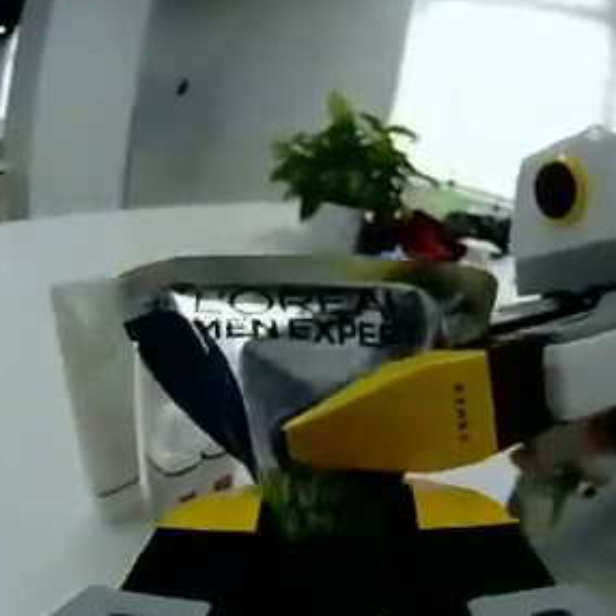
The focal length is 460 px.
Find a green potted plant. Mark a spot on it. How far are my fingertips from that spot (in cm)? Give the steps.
Where the fingertips would meet: at (312, 468), depth ≈ 12.4 cm
Green potted plant: at (347, 171), depth ≈ 97.4 cm
Forward = object depth - fingertip depth = 97.4 - 12.4 = 85.0 cm
Right of the fingertips ≈ 6.0 cm
Down from the fingertips ≈ -31.6 cm
Straight-line distance = √(forward² + right² + down²) = √(85.0² + 6.0² + (-31.6)²) = 90.9 cm
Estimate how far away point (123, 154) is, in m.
2.730
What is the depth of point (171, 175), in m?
3.193
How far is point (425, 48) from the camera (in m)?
2.150
